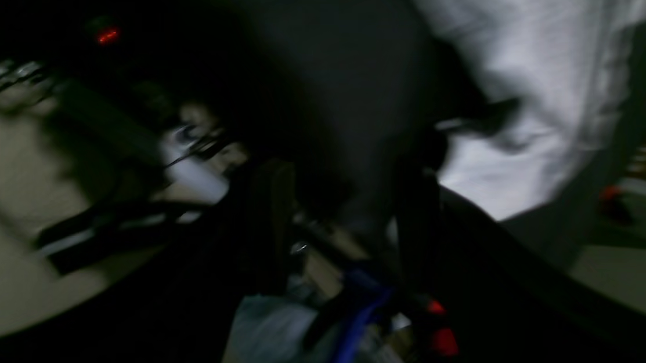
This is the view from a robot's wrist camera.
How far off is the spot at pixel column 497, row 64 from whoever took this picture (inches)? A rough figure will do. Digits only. 8
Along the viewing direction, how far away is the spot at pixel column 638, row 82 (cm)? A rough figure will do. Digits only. 38
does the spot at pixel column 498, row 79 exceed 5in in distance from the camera yes
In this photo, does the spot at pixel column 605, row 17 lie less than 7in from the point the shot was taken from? no
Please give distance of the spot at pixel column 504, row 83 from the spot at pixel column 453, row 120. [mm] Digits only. 42
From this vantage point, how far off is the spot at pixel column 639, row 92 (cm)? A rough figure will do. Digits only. 40
